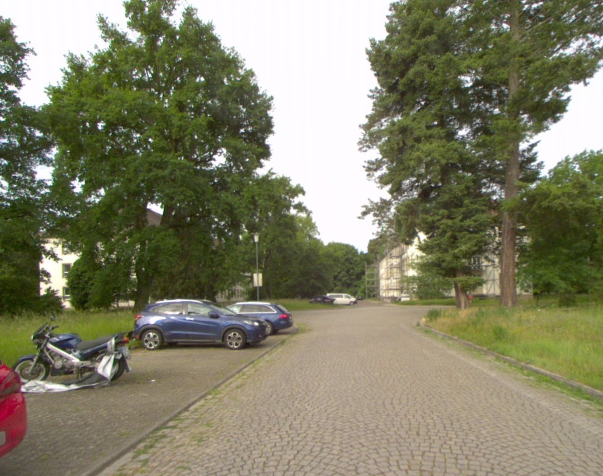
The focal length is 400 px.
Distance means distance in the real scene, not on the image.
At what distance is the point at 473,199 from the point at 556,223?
5.04 metres

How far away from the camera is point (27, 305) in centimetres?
3104

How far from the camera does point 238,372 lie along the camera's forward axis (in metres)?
9.18

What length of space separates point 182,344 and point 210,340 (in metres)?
0.92

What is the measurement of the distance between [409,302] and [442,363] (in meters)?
43.9

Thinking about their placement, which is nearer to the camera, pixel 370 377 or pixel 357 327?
pixel 370 377

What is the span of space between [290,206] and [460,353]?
5956 cm

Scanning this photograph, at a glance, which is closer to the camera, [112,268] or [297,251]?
[112,268]

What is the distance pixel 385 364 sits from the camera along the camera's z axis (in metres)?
9.14

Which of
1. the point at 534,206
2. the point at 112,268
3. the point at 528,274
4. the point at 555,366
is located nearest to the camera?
the point at 555,366

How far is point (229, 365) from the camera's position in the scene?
1035 centimetres

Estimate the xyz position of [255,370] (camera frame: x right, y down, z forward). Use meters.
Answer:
(-1.08, 3.22, 9.51)

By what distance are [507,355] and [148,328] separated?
410 inches

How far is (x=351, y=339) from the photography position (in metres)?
14.9

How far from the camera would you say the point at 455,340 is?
13.2m

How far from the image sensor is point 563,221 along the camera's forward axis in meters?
19.8

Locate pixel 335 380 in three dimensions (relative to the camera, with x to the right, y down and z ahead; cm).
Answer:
(68, 279, 752)

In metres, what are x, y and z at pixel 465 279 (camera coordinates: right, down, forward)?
(9.70, 2.44, 22.62)

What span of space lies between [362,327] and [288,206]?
50617 mm

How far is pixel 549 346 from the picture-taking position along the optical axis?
26.9 ft

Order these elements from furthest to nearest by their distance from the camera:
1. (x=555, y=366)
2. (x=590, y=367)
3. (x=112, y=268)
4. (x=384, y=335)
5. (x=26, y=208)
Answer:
(x=112, y=268) > (x=26, y=208) > (x=384, y=335) > (x=555, y=366) > (x=590, y=367)

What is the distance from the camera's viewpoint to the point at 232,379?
8.38 meters

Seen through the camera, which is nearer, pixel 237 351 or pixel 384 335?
pixel 237 351
